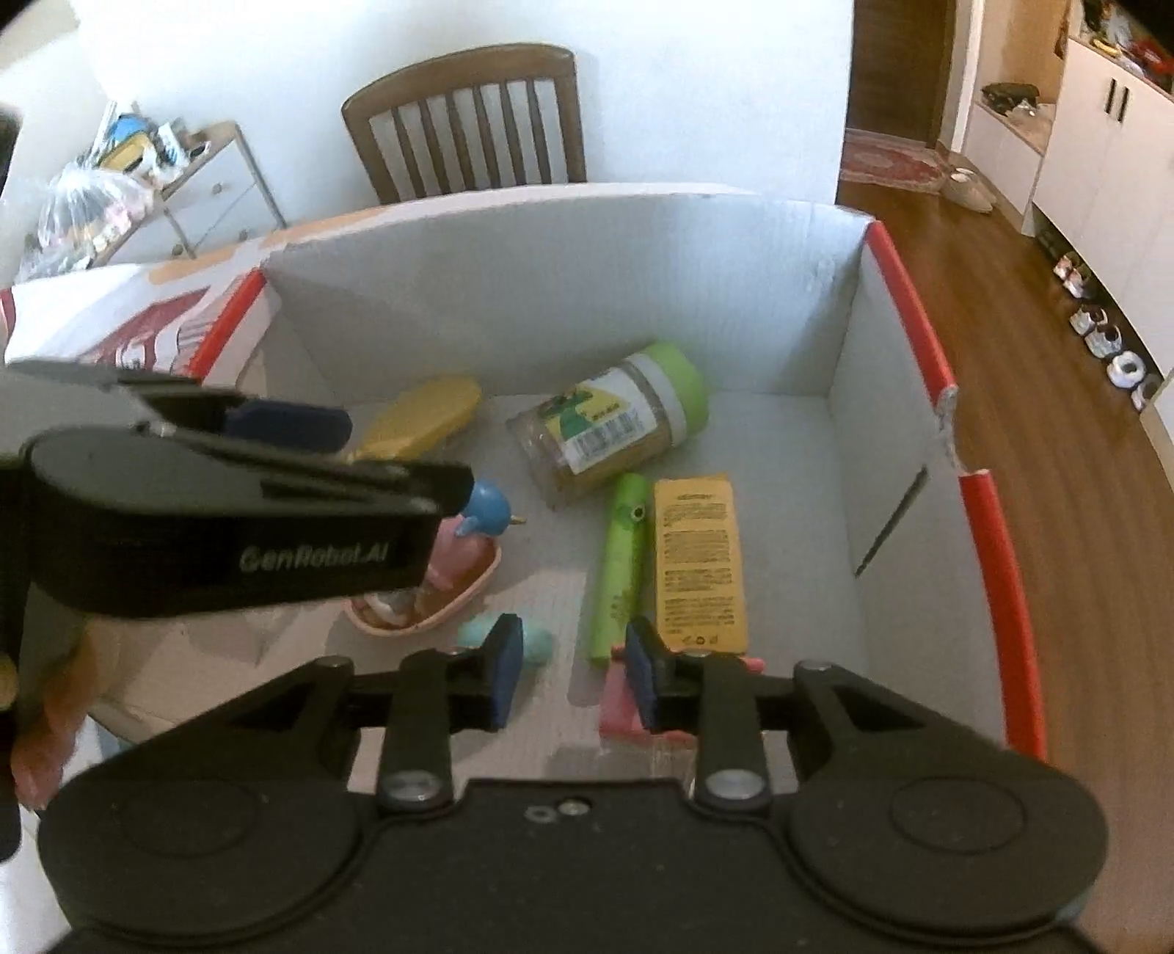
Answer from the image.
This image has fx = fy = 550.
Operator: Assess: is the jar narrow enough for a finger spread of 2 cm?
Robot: No.
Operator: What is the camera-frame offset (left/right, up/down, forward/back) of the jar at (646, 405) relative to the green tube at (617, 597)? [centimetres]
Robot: 1.3 cm right, 7.6 cm up and 1.1 cm forward.
